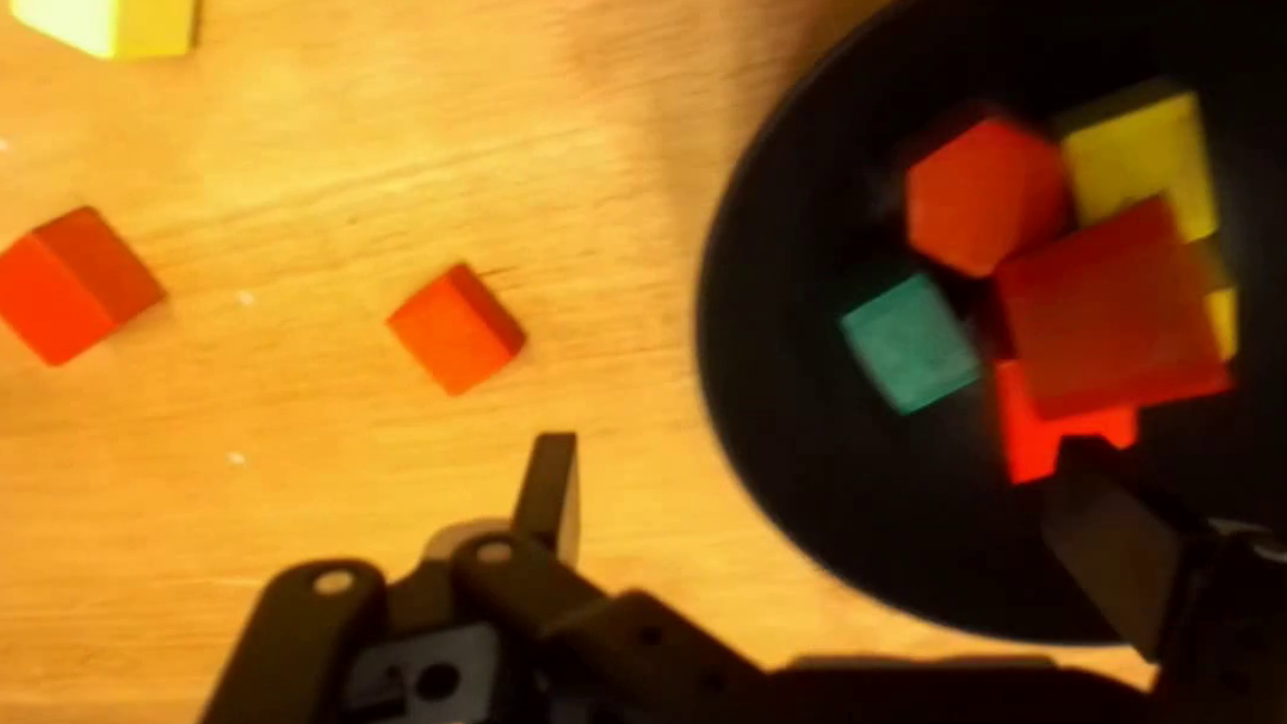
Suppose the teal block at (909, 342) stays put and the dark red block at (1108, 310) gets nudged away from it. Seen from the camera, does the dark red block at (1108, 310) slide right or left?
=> right
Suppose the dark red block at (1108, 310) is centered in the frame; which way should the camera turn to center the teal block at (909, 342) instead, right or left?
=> left
